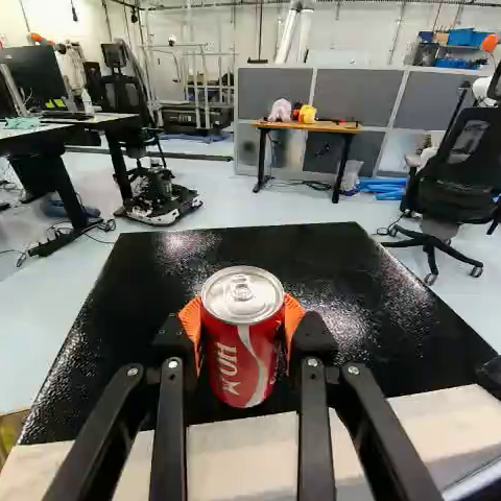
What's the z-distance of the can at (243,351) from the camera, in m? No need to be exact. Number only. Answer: 0.16
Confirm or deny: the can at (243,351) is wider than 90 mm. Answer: No.
